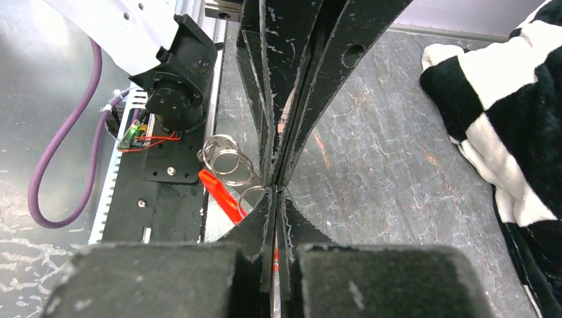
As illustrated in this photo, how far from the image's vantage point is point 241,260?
0.039 m

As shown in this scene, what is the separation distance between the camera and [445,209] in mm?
413

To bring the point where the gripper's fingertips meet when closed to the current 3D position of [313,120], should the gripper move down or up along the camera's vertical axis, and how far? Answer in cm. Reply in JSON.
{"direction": "up", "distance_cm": 3.4}

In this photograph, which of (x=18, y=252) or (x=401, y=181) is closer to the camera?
(x=18, y=252)

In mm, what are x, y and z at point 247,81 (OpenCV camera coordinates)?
(-17, -43, 156)

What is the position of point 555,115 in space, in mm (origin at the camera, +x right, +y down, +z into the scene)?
(315, -51, 325)

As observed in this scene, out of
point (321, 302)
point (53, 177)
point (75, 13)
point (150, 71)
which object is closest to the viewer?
point (321, 302)

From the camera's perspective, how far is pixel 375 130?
17.76 inches

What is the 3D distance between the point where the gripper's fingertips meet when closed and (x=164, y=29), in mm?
213

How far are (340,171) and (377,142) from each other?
0.081 m

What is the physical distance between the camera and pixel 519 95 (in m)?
0.348

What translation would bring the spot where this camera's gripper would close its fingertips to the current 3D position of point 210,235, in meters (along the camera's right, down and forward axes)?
(-0.085, 0.077, 0.207)

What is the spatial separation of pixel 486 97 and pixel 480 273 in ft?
0.778

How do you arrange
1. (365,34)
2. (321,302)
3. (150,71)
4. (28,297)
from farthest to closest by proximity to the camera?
1. (28,297)
2. (150,71)
3. (365,34)
4. (321,302)

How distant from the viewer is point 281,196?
13.0cm

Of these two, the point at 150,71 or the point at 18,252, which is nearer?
the point at 150,71

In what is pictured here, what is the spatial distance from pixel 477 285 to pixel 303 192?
1.198 feet

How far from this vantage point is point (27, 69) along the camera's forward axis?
1.342ft

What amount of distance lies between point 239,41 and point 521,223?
436 mm

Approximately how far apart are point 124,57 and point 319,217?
0.287 meters

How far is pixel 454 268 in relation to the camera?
0.032 metres

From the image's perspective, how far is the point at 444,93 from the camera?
1.458ft

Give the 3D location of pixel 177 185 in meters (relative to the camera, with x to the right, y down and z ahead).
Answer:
(-0.133, 0.033, 0.373)

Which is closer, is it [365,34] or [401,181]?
[365,34]

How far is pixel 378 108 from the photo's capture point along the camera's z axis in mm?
469

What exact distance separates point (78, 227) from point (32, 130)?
15.3cm

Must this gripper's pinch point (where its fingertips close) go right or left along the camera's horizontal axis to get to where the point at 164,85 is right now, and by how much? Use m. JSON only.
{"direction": "left", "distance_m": 0.115}
